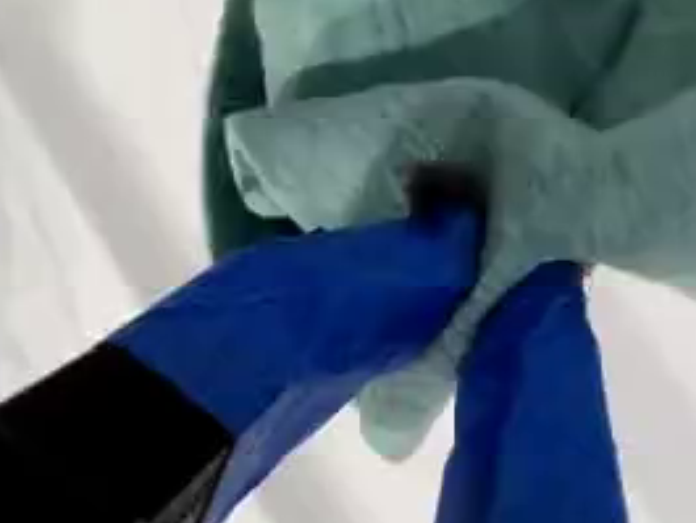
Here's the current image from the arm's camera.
**Question:** What depth does the camera see the spot at pixel (x=650, y=479) at?
**Answer:** approx. 30.6 centimeters

**Question:** What's the z-distance of the spot at pixel (x=644, y=455) from the camera?
**Answer:** approx. 30.5 centimeters

**Question:** Find the depth of the spot at pixel (x=647, y=324).
**Answer:** approx. 29.3 centimeters

**Question:** Depth of the spot at pixel (x=660, y=487) from the viewer?
**Answer:** approx. 30.4 centimeters

**Question:** Estimate the real-world distance between the spot at pixel (x=647, y=324) and the spot at pixel (x=644, y=455).
**Answer:** approx. 3.5 centimeters

